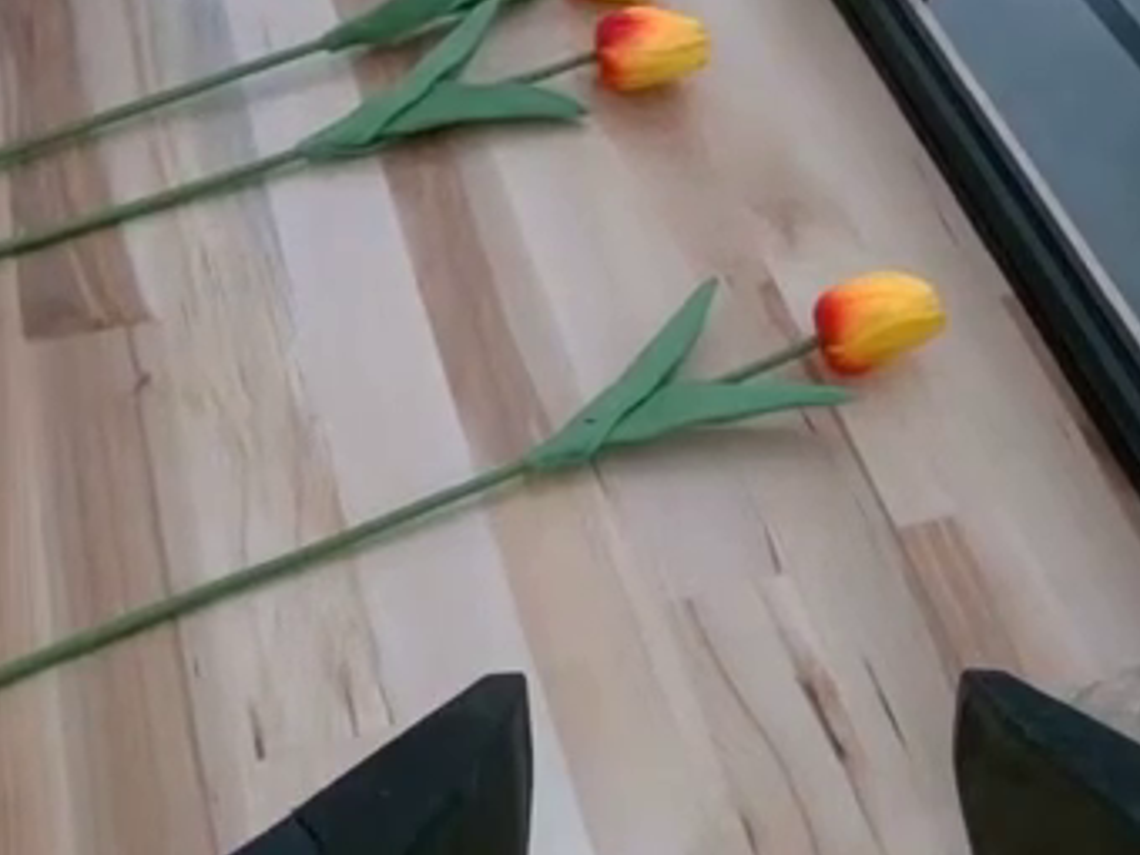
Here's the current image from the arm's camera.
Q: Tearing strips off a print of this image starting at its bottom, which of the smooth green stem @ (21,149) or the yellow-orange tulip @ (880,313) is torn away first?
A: the yellow-orange tulip
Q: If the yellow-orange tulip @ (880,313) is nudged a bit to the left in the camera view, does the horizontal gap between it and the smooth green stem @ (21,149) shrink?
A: yes
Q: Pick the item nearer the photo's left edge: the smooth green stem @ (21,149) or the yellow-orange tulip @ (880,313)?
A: the smooth green stem
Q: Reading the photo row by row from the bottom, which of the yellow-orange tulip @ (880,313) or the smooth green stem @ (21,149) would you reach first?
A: the yellow-orange tulip
